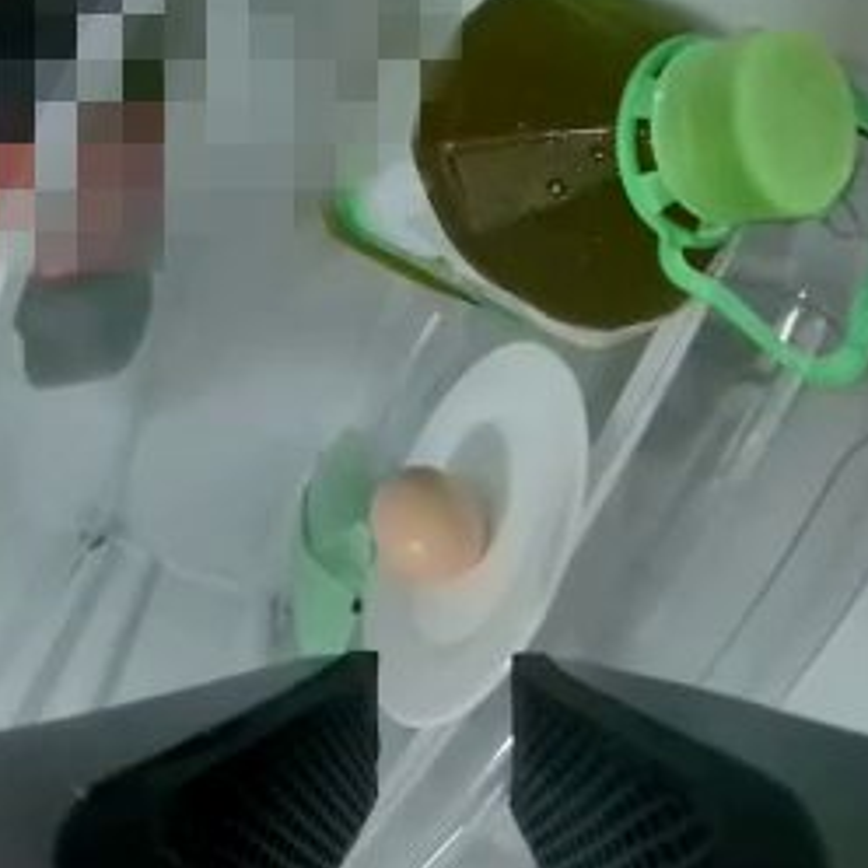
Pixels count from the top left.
What's the minimum gripper opening that fits around the egg at pixel (428,523)?
0.04 m
Tell me the distance from the viewpoint to the plate at pixel (526,449).
0.18 m
From the camera's point of view, is the egg at pixel (428,523) or the green-capped bottle at pixel (631,159) farther away?
the egg
What's the as-the-crow-flies distance from the egg at pixel (428,523) to the plate at pixel (526,449)?
0.04 m
